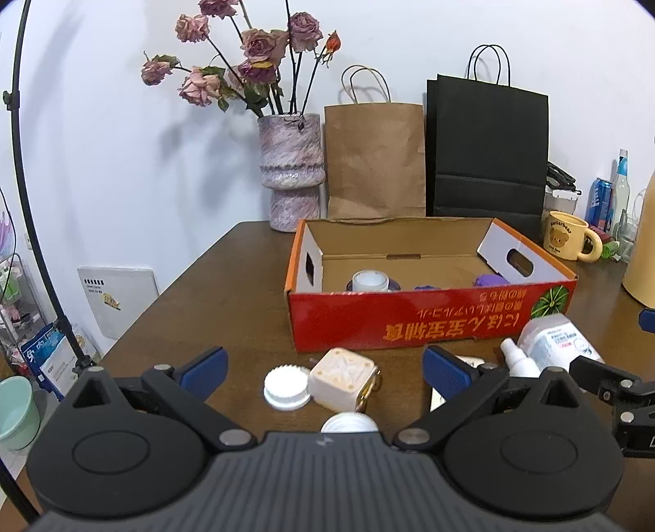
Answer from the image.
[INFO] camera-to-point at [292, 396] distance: 23.2 cm
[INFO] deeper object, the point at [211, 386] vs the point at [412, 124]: the point at [412, 124]
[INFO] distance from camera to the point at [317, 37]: 39.2 cm
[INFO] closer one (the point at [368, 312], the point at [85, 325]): the point at [368, 312]
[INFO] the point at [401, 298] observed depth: 26.8 cm
